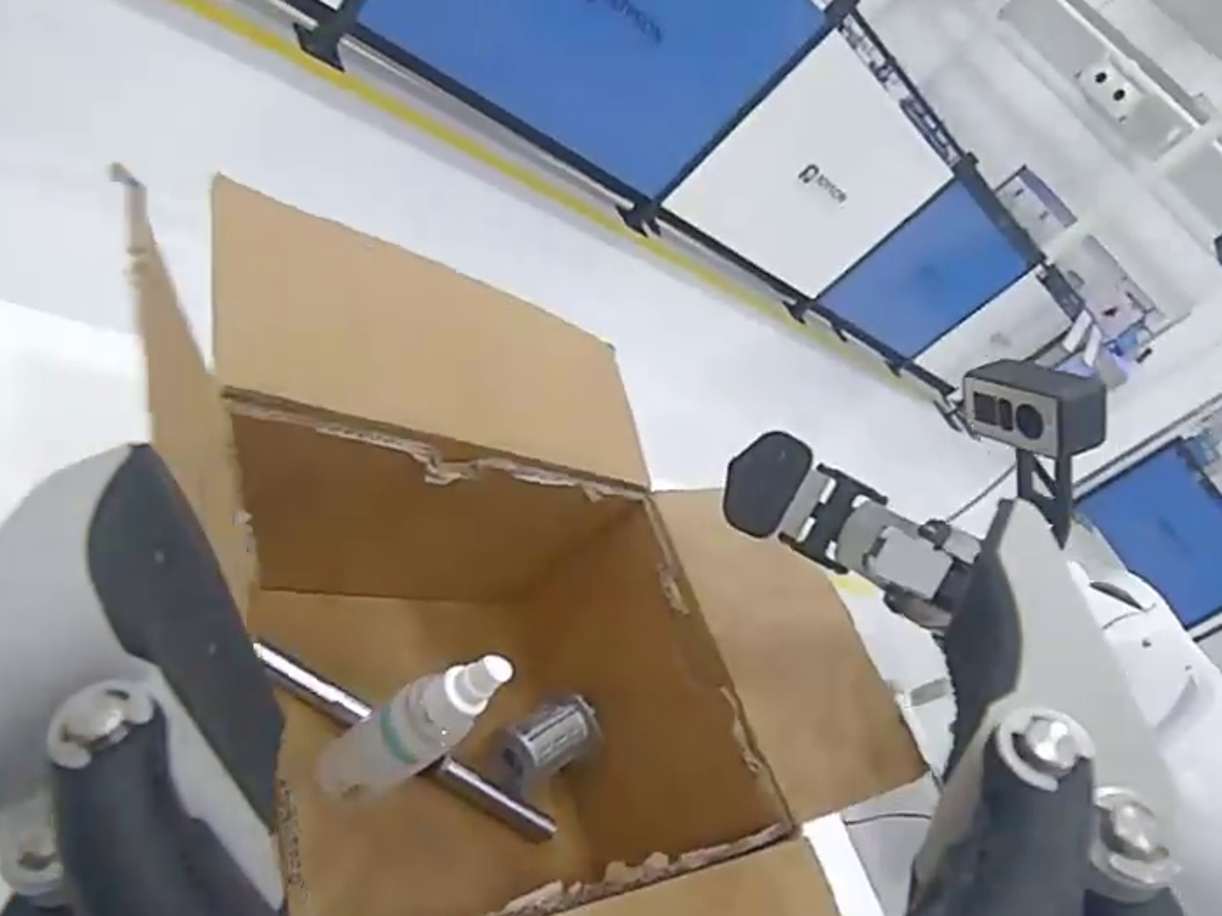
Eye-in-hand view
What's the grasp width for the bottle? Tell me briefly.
Around 4.5 cm across.

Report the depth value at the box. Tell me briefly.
Depth: 47.7 cm.

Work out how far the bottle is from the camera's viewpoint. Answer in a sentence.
It's about 41.1 cm away.

